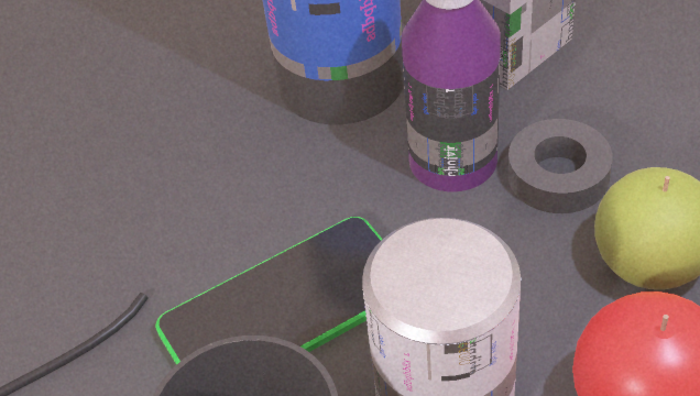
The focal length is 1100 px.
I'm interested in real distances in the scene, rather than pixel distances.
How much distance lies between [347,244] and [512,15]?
0.183 m

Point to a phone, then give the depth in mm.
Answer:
(282, 295), 638 mm

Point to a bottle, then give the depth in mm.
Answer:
(451, 79), 621 mm

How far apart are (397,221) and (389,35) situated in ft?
0.399

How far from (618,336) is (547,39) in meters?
0.283

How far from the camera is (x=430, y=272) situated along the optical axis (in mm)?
512

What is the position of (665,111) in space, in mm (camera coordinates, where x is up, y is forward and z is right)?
(57, 722, 208)

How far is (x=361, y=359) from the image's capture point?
0.614 meters

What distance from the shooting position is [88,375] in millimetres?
623

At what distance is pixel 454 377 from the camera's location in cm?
51.1

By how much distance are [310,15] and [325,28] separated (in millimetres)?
12

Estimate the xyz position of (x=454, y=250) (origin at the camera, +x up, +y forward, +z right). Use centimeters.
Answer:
(-2.5, 52.0, 4.9)

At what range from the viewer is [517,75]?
0.747 m

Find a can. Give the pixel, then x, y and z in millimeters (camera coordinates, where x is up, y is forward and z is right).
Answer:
(443, 332), at (-60, 490, 41)

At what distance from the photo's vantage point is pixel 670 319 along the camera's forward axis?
527mm

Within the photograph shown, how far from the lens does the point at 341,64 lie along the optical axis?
2.296 ft

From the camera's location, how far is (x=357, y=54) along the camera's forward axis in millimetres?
697
